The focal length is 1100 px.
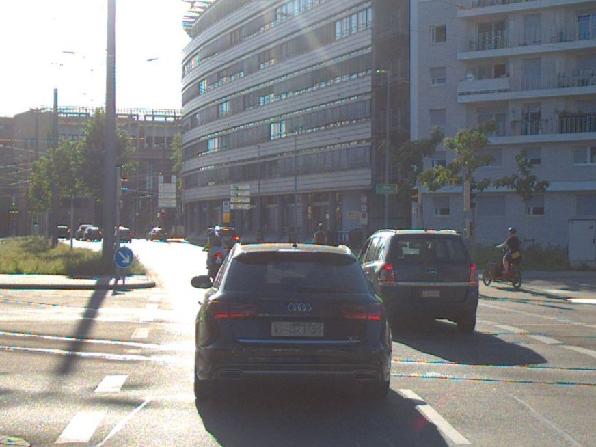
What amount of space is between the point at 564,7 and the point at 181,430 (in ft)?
213

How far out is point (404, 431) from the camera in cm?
887

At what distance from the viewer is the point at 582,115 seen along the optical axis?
68568 mm

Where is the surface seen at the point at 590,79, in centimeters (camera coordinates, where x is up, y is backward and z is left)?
(869, -6920, -1853)

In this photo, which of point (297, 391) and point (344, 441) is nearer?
point (344, 441)

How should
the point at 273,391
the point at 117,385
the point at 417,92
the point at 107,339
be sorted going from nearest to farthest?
the point at 273,391, the point at 117,385, the point at 107,339, the point at 417,92

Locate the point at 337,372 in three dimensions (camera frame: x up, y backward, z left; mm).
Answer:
(-1190, -9255, -335)

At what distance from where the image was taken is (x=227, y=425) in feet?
30.3

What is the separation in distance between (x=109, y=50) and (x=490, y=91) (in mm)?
37217

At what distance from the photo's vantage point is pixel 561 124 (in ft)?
228

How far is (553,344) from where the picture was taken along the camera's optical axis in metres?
16.6

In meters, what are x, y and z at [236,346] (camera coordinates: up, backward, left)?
(-0.99, -9.29, 0.52)

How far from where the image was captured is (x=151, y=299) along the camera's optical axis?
2723 cm

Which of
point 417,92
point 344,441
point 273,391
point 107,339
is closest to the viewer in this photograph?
point 344,441

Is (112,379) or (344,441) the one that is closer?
(344,441)

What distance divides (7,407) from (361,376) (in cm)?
345

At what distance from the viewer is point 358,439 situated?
28.4ft

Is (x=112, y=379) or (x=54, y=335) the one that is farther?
(x=54, y=335)

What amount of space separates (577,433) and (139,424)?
11.8 ft

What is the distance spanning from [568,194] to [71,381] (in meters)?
61.3

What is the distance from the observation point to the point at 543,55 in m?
70.8

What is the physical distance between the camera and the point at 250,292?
31.0 ft

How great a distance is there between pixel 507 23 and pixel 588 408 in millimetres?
65471
